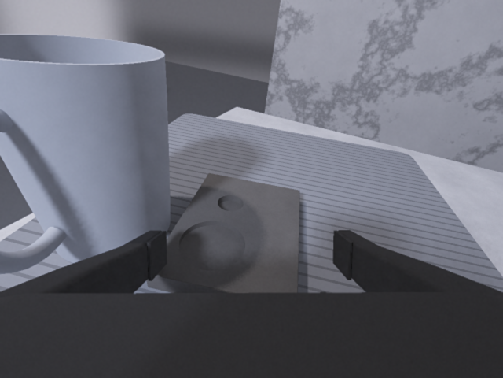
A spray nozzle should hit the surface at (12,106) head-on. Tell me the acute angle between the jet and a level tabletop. 2 deg
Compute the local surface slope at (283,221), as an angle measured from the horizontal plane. 0 deg
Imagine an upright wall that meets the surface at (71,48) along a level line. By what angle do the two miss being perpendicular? 89 deg
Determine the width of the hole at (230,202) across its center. 2 centimetres
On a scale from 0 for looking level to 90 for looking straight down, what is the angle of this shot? 34 deg
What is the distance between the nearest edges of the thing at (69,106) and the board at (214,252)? 1 centimetre
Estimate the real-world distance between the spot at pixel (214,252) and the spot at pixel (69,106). 11 centimetres
